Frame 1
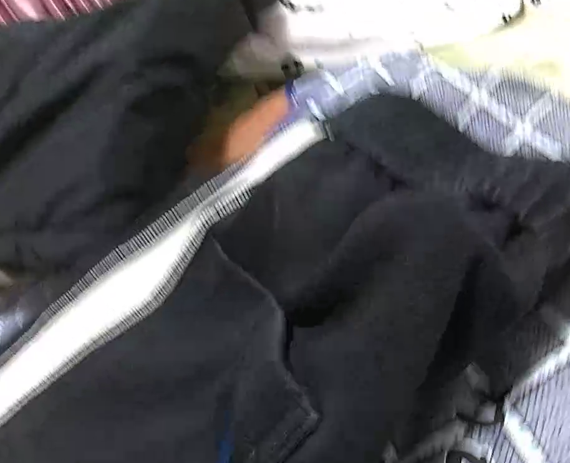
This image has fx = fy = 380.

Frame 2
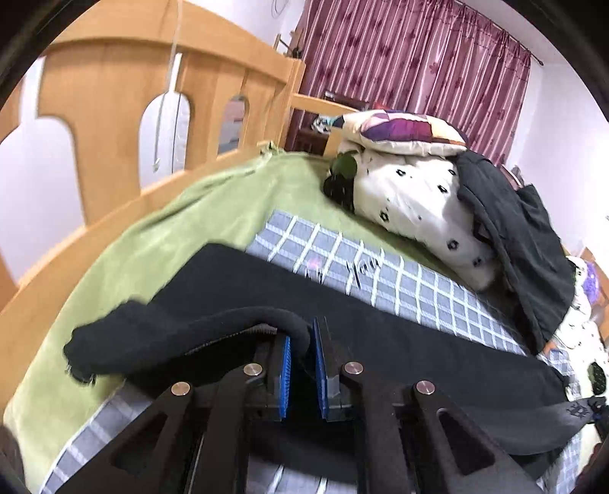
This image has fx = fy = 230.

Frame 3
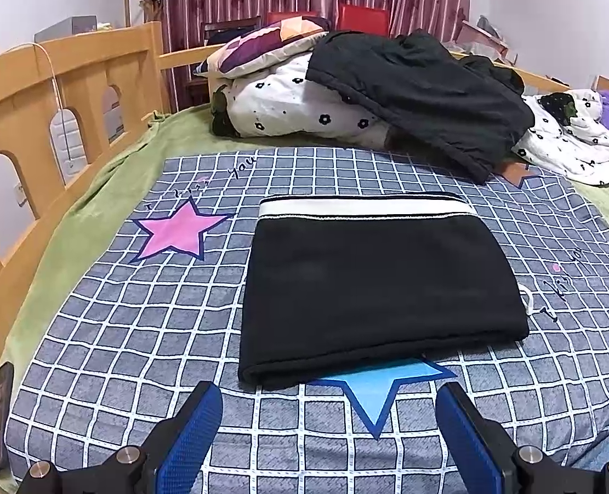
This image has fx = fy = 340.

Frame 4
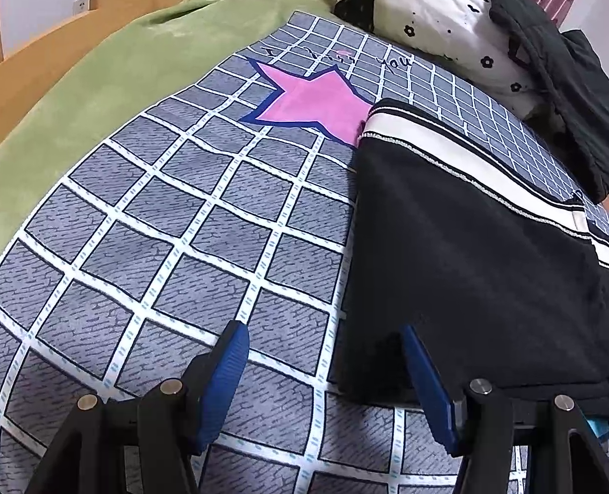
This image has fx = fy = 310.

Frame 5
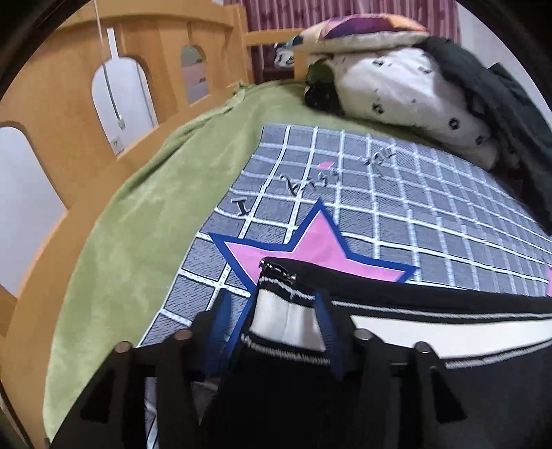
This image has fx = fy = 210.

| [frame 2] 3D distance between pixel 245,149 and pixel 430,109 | 1921 millimetres. |
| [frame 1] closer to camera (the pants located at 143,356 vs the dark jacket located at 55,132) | The pants. |
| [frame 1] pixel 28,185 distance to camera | 270 millimetres. |
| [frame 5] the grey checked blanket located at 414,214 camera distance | 206 millimetres. |
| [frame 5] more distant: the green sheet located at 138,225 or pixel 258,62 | Pixel 258,62. |
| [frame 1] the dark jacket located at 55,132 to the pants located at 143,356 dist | 219 millimetres. |
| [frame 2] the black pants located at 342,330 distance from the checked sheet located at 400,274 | 191 millimetres. |
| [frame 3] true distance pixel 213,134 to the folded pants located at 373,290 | 784 millimetres. |
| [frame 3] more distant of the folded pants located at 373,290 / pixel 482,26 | Pixel 482,26. |
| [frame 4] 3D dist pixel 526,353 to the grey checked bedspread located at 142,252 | 221 millimetres. |
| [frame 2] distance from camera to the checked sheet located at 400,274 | 402 millimetres. |
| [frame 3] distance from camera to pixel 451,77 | 668 millimetres. |
